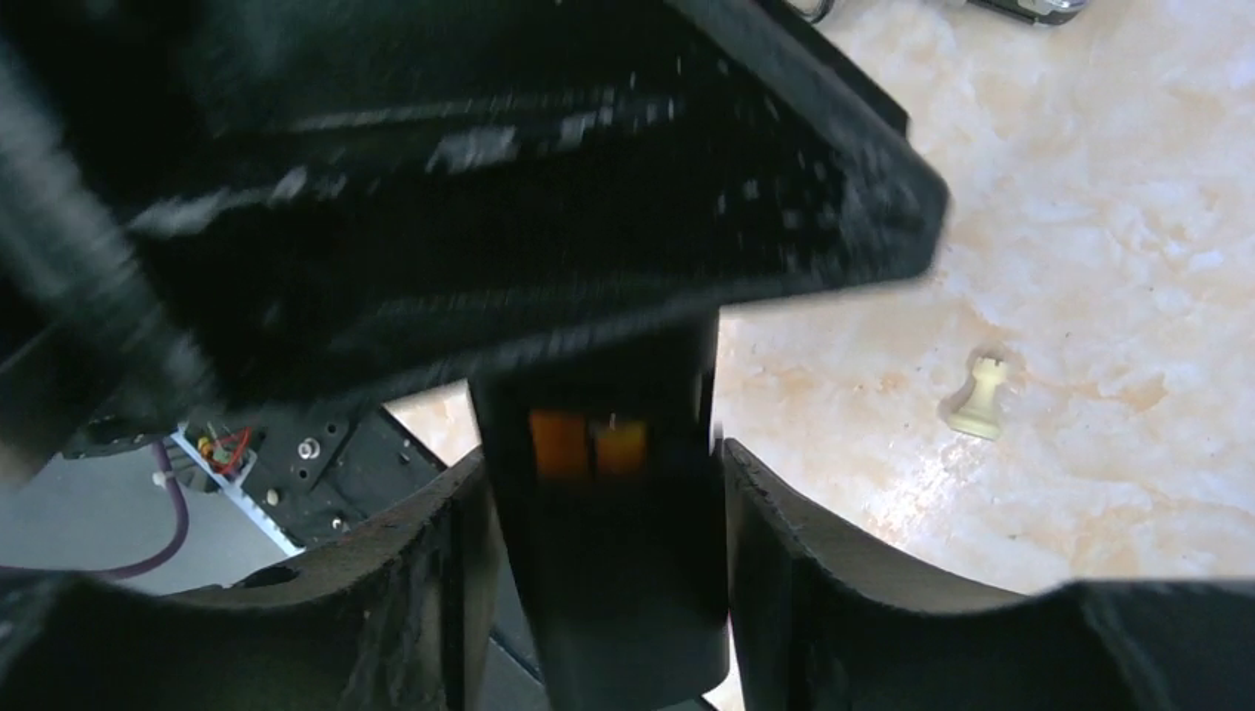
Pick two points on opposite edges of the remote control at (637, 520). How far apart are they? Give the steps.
Actual size ≈ 4.0 cm
Edges: (510, 551), (725, 500)
Size in the image = √((725 − 510)² + (551 − 500)²) = 221 px
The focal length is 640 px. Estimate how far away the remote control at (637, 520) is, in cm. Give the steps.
Depth = focal length × actual size ÷ size in the image = 640 × 4.0 ÷ 221 = 11.6 cm
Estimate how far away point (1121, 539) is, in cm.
30.9
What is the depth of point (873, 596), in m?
0.06
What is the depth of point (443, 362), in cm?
6.7
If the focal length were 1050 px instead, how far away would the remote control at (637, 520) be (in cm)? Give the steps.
Depth = focal length × actual size ÷ size in the image = 1050 × 4.0 ÷ 221 = 19.0 cm
